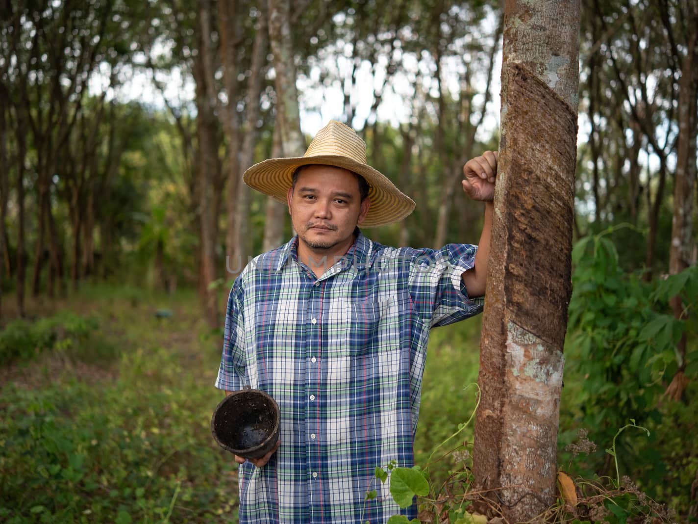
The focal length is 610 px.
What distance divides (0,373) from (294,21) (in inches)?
197

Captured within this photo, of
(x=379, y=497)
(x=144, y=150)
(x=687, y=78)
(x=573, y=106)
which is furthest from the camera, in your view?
(x=144, y=150)

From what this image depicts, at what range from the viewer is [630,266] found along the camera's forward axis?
9523 mm

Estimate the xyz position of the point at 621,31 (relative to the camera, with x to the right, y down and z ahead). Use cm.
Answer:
(439, -371, 993)

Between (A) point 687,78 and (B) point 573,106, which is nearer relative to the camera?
(B) point 573,106

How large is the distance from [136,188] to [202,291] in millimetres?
9497

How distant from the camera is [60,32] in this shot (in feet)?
38.0

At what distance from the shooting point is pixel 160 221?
14.8 m

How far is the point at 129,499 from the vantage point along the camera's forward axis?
384cm

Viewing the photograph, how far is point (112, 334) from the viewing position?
9152 millimetres

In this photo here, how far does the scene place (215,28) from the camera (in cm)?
1303

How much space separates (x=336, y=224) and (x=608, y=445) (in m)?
2.46

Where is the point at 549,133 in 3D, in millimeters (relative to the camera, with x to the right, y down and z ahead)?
(564, -362, 1734)

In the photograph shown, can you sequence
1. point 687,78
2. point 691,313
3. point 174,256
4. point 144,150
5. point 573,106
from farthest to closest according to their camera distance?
1. point 144,150
2. point 174,256
3. point 687,78
4. point 691,313
5. point 573,106

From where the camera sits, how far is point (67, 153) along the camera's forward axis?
13.7 meters

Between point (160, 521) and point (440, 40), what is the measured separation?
1153cm

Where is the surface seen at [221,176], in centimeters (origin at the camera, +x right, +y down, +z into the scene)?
(-318, -214, 1521)

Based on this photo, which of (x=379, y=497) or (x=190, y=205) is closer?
(x=379, y=497)

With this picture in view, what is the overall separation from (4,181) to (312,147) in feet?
28.5

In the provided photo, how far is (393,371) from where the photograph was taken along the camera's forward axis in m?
2.17

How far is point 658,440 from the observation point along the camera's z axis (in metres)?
4.54

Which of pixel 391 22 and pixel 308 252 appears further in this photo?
pixel 391 22

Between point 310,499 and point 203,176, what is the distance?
8.87 metres
